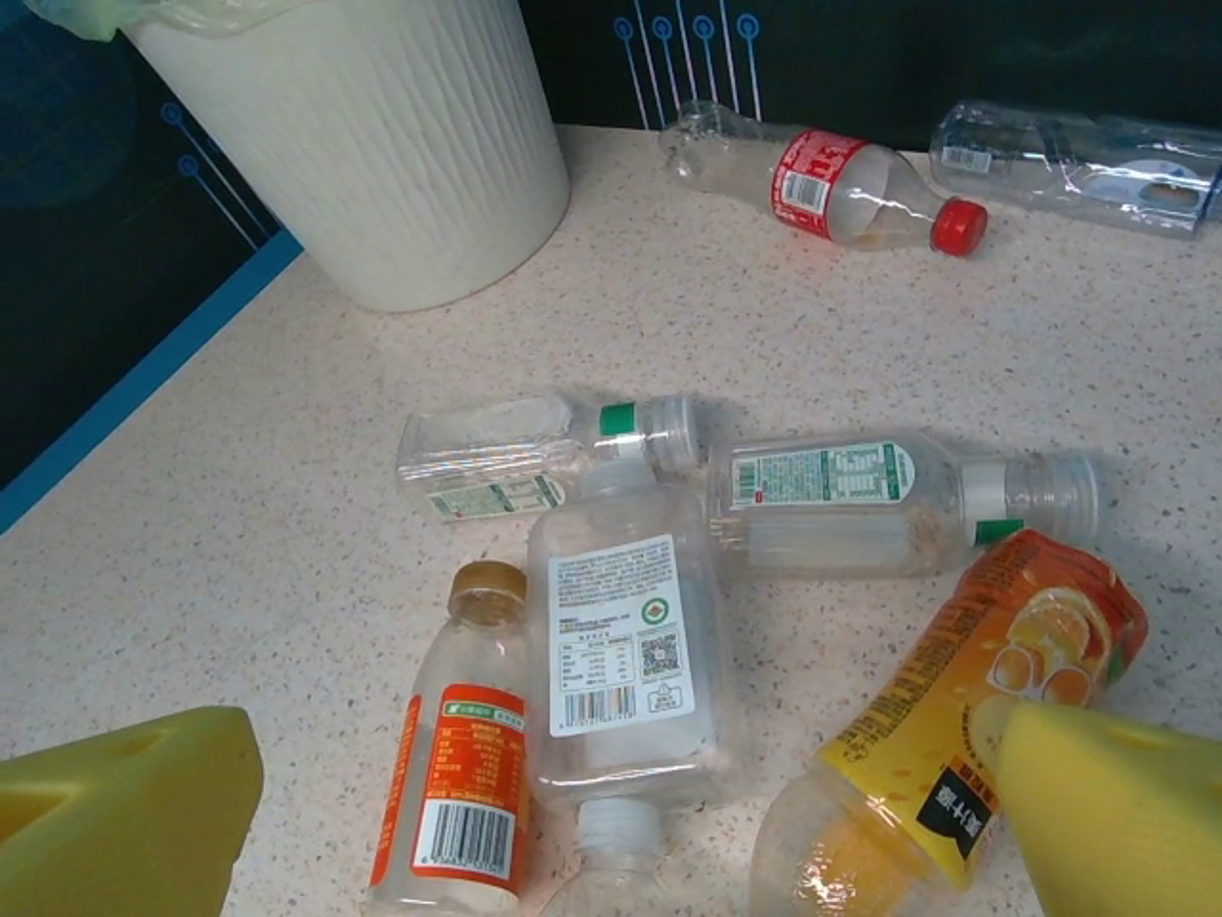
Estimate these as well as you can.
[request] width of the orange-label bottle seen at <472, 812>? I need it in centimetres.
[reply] 4.1 centimeters
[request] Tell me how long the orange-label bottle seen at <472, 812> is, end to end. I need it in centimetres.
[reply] 7.2 centimeters
